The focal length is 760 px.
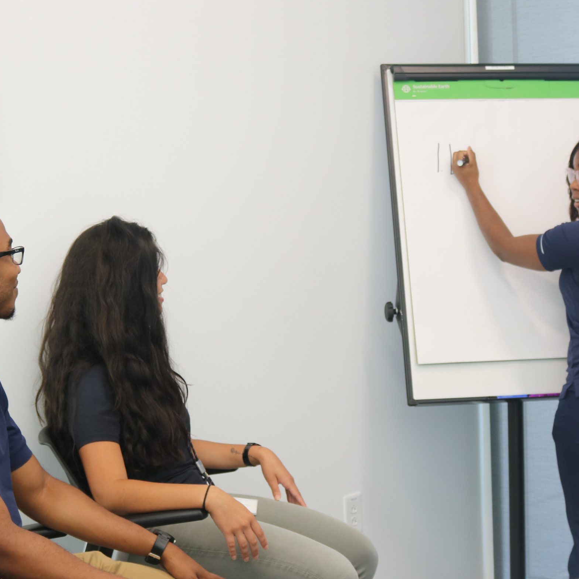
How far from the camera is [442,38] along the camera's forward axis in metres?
2.93

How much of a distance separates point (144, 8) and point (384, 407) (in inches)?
62.2

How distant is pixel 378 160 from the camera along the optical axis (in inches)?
107

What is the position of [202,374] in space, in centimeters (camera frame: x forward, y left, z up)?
(229, 26, -26)

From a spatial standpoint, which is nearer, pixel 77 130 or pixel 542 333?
pixel 77 130

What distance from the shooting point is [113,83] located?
6.76 feet

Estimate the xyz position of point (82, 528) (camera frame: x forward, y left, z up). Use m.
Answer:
(1.54, 0.42, -0.48)

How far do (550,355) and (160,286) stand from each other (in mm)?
1397

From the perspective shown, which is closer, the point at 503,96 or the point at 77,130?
the point at 77,130

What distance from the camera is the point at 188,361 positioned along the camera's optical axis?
2255 mm

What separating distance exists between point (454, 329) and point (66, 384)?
53.3 inches

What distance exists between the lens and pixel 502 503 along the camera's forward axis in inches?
121

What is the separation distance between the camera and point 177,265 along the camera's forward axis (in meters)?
2.22

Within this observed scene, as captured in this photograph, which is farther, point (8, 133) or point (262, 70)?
point (262, 70)

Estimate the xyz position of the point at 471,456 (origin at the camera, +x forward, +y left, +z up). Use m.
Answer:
(3.06, -0.73, -0.67)

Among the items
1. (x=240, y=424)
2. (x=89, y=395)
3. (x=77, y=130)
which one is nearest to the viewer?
(x=89, y=395)

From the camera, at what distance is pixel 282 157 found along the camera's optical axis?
2453 millimetres

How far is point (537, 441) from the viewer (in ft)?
9.77

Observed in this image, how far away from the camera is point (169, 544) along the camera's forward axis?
1.54m

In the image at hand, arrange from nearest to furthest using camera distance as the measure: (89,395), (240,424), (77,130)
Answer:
(89,395) < (77,130) < (240,424)

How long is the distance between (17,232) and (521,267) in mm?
1603

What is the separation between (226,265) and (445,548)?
4.89ft

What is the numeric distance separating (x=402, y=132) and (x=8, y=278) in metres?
1.58
